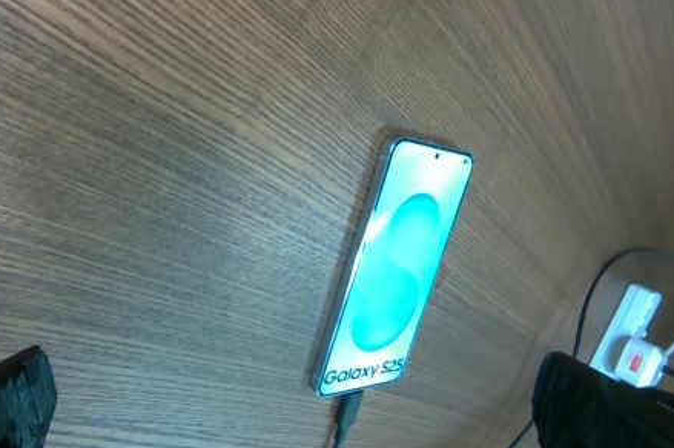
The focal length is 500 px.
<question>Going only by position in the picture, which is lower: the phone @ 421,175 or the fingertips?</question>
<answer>The fingertips</answer>
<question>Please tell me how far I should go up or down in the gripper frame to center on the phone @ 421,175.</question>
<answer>Down 1.1 in</answer>
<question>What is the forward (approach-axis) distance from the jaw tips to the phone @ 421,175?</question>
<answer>6.5 in</answer>
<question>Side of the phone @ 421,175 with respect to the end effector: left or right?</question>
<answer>Right</answer>
